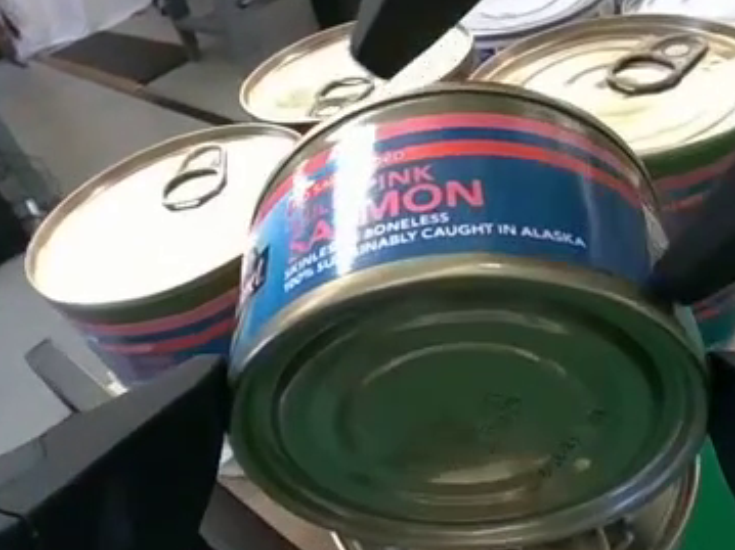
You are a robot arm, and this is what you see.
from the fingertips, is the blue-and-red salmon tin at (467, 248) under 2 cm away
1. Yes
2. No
2

